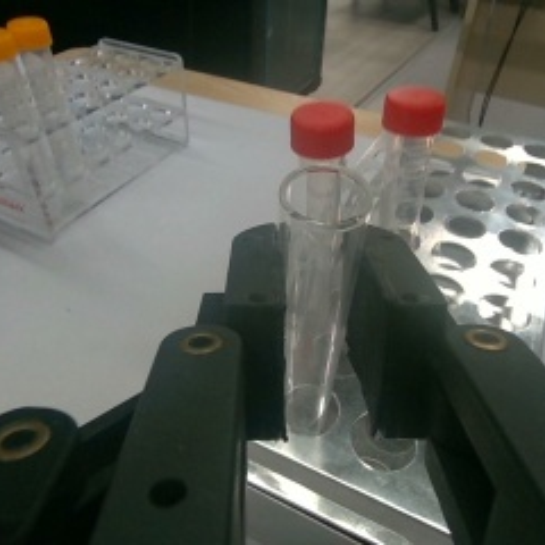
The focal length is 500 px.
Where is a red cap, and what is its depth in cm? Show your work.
Location: (323, 132)
Edges: (291, 130), (353, 130)
Apparent size = 353 - 291 = 62 px
Real size: about 1.9 cm
Depth = focal length * real size / apparent size = 500 * 1.9 / 62 = 15.3 cm
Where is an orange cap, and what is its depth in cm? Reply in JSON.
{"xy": [30, 30], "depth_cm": 26.4}
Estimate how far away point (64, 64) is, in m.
0.365
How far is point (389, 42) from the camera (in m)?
2.910
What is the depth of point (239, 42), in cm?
149.5
